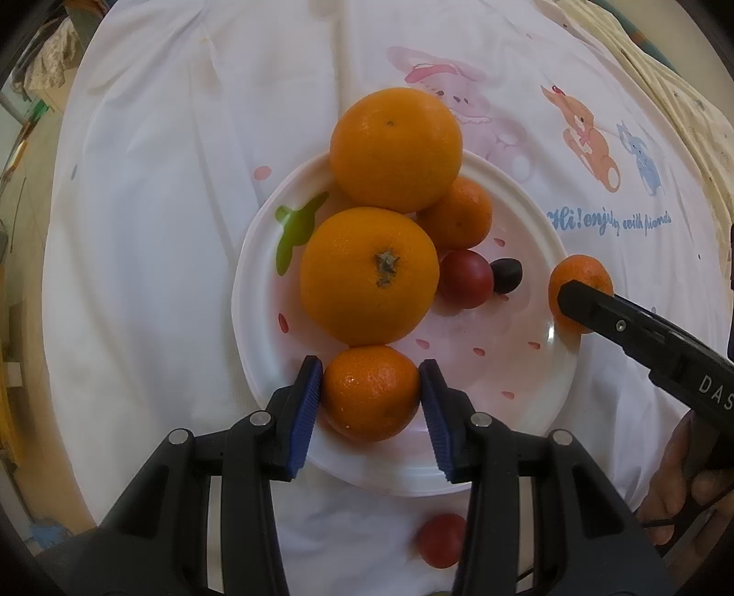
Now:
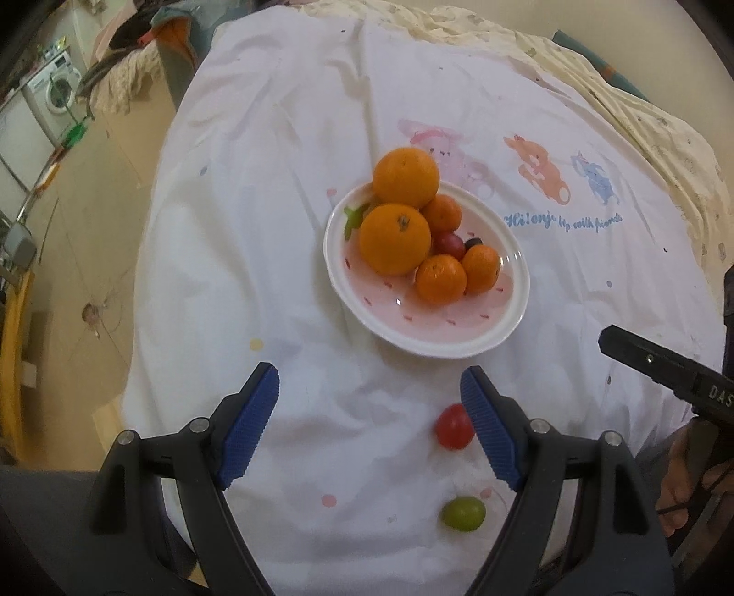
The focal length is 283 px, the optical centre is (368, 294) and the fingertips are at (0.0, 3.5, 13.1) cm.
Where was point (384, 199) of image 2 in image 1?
[352, 195]
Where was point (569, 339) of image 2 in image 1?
[604, 402]
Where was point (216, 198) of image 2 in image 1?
[80, 218]
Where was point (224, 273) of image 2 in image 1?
[99, 346]
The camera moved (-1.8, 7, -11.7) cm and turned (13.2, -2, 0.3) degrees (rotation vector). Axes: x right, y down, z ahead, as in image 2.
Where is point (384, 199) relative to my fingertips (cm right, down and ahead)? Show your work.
Match in image 1: (352, 195)
Lens distortion: small
Without the rotation = (352, 195) rotated by (-13.2, 2, -0.3) degrees = (362, 264)
Shift in y = 264 - 199 = 65 px
Pixels from centre = 264 - 294 = -30 px
Depth = (focal length × move down - pixels from centre × move ahead) / shift = (283 × 7 - (-30) × (-11.7)) / 65 = (1981 - 351) / 65 = 1630 / 65 = 25.1 cm
Right of the camera ≈ 1.5 cm
Down from the camera ≈ -8.8 cm
Offset = (right, down, depth) - fingertips = (1.5, -8.8, 25.1) - (0.0, 3.5, 13.1) = (1.5, -12.3, 12.0) cm
Between the fingers? no
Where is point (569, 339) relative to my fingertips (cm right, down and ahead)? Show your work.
Match in image 1: (604, 402)
Lens distortion: too large to triangulate
Estimated depth ≈ 24.0 cm
Right of the camera ≈ 21.1 cm
Down from the camera ≈ 4.8 cm
Offset = (right, down, depth) - fingertips = (21.1, 4.8, 24.0) - (0.0, 3.5, 13.1) = (21.1, 1.3, 10.9) cm
Between the fingers? no
